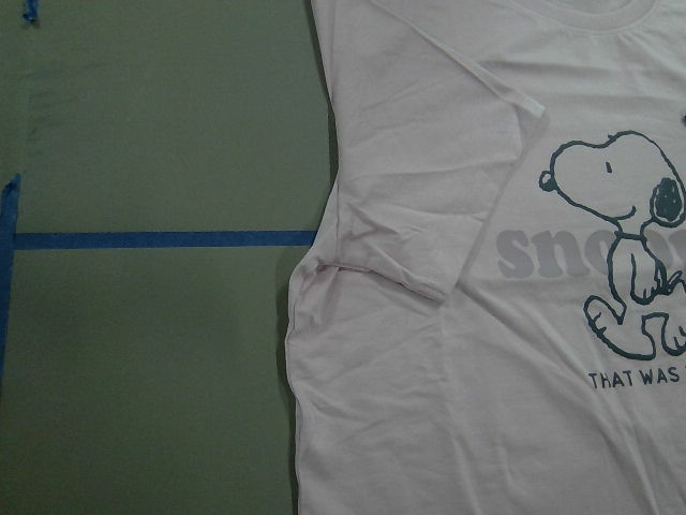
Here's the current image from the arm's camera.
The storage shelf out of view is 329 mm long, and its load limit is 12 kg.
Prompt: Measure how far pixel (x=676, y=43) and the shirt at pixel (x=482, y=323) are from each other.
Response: ~30.8 centimeters

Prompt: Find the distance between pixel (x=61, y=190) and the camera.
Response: ~30.4 centimeters

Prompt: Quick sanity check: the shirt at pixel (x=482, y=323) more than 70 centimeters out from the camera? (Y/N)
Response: N

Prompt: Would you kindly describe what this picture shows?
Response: A pale T-shirt with a Snoopy print lies on a green surface marked with blue tape, with one sleeve folded over its front.

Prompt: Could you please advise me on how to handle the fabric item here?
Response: Grip it gently by an edge and lift slowly so the fabric doesn't bunch up or crease further.

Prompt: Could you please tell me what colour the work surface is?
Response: Dull green

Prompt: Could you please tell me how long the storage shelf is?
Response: 329 mm

